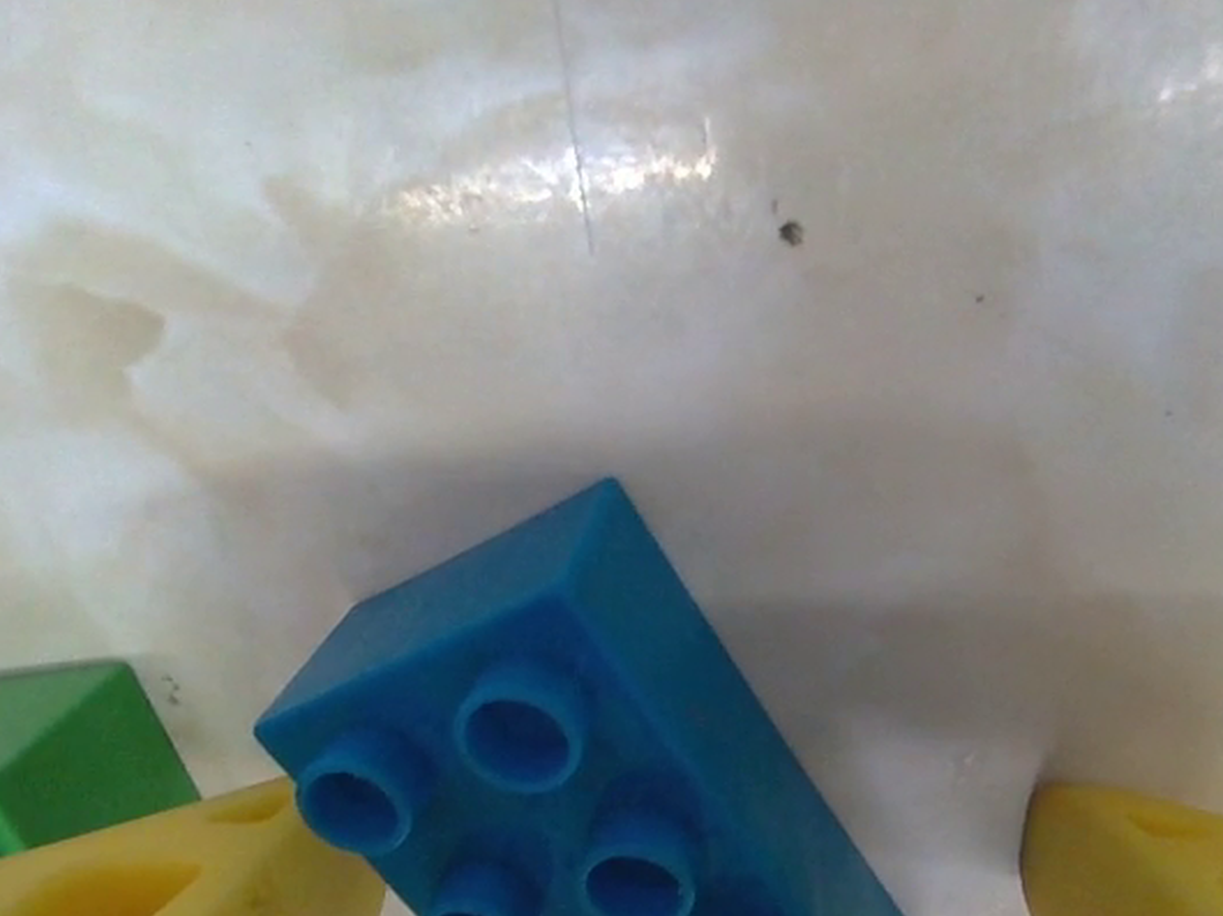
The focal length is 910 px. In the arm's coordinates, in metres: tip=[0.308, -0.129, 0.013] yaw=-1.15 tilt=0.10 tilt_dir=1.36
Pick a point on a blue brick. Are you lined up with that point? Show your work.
Blue brick: pixel (524, 730)
Going straight down, the gripper lands at: (710, 816)
Offset right in the image ≈ -0.013 m
Offset up in the image ≈ 0.023 m
Image right, in the arm's axes = (cos(yaw), sin(yaw)) = (cos(-1.15), sin(-1.15)) = (0.408, -0.913)
Image up, in the arm's axes = (-sin(yaw), cos(yaw)) = (0.913, 0.408)
Move = offset right × image right + offset up × image up = -0.013 × (0.408, -0.913) + 0.023 × (0.913, 0.408) = (0.016, 0.021) m
Target = tip + move = (0.308, -0.129) + (0.016, 0.021) = (0.324, -0.108) m
Distance to move = √(0.016² + 0.021²) = 0.026 m
Lined up (within 0.02 m)? 0.026 ≥ 0.02, so no
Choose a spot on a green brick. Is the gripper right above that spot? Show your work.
Green brick: pixel (79, 755)
Going straight down, the gripper lands at: (710, 816)
Offset right in the image ≈ -0.063 m
Offset up in the image ≈ 0.007 m
Image right, in the arm's axes = (cos(yaw), sin(yaw)) = (cos(-1.15), sin(-1.15)) = (0.408, -0.913)
Image up, in the arm's axes = (-sin(yaw), cos(yaw)) = (0.913, 0.408)
Move = offset right × image right + offset up × image up = -0.063 × (0.408, -0.913) + 0.007 × (0.913, 0.408) = (-0.019, 0.060) m
Target = tip + move = (0.308, -0.129) + (-0.019, 0.060) = (0.289, -0.069) m
Distance to move = √((-0.019)² + 0.060²) = 0.063 m
Lined up (within 0.02 m)? 0.063 ≥ 0.02, so no
